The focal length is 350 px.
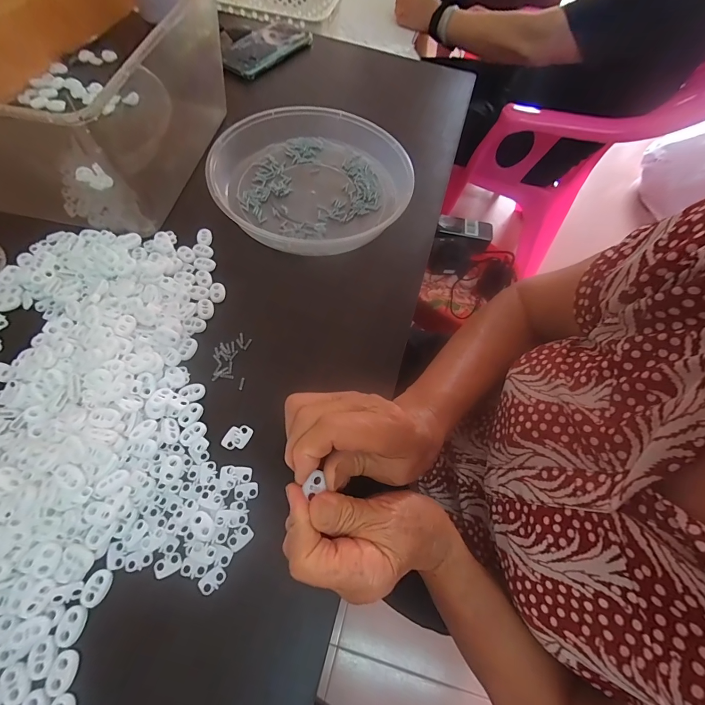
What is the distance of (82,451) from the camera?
0.258 metres

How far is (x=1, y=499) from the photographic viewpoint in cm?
25.2

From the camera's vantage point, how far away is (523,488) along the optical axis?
0.258m

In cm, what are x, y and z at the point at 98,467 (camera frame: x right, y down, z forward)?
(-19.1, 8.7, 26.4)

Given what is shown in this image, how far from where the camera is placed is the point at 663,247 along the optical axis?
21.9cm

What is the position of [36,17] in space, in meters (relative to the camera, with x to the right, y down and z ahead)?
(-0.441, -0.468, 0.490)

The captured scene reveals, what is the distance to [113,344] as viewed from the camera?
0.299 meters

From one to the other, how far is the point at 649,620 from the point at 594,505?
56 millimetres

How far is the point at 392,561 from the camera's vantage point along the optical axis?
0.202m

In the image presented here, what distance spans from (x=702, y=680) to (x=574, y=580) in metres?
0.060

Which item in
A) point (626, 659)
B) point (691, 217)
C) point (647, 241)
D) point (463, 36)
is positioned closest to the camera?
point (626, 659)

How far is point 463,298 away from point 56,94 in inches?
29.90

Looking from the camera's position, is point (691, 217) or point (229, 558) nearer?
point (691, 217)

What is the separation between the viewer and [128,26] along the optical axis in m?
0.600

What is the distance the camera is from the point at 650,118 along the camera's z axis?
75.1cm

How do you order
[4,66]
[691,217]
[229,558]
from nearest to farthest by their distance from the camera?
1. [691,217]
2. [229,558]
3. [4,66]

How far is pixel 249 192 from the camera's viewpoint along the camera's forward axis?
430mm

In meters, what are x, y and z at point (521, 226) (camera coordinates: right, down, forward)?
(0.714, -0.531, 1.484)

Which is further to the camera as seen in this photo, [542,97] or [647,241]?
[542,97]

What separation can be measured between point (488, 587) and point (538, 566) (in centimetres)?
4.3

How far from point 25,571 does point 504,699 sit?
0.353 metres

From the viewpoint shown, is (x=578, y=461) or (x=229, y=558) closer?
(x=578, y=461)

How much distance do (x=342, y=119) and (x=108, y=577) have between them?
21.47 inches
